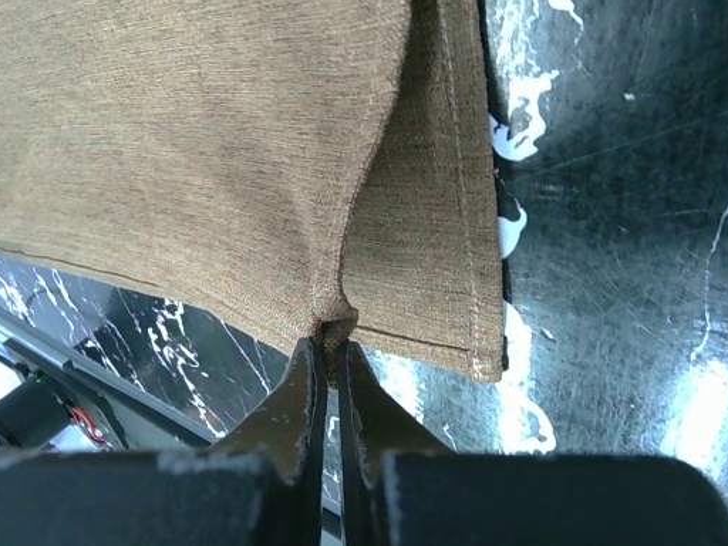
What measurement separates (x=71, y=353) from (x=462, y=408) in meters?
0.407

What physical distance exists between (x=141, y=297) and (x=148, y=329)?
29mm

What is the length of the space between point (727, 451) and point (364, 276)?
0.114 metres

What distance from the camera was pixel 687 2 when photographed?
0.100 metres

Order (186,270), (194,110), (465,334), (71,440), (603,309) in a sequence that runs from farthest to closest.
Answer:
(71,440) → (186,270) → (194,110) → (465,334) → (603,309)

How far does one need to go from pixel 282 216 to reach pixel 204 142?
0.041 metres

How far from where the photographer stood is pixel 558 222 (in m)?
0.139

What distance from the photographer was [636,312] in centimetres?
14.0

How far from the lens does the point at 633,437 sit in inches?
6.40

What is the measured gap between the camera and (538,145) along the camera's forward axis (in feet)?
0.429

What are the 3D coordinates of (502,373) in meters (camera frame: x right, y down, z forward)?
(0.044, 0.032, 0.179)

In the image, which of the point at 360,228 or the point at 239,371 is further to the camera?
the point at 239,371

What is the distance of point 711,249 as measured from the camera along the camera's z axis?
12.1 cm

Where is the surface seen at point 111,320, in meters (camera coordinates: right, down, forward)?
(-0.171, 0.032, 0.368)

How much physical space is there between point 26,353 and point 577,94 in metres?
0.609

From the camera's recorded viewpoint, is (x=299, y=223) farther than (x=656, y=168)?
Yes

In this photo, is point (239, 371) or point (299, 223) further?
point (239, 371)

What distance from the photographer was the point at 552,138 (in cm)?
12.8

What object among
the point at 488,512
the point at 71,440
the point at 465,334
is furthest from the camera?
the point at 71,440

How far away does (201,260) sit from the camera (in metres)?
0.250

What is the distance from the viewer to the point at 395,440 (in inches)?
3.23

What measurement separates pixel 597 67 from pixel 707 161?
28 mm

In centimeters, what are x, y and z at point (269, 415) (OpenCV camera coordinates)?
(-1.5, 2.3, 9.0)
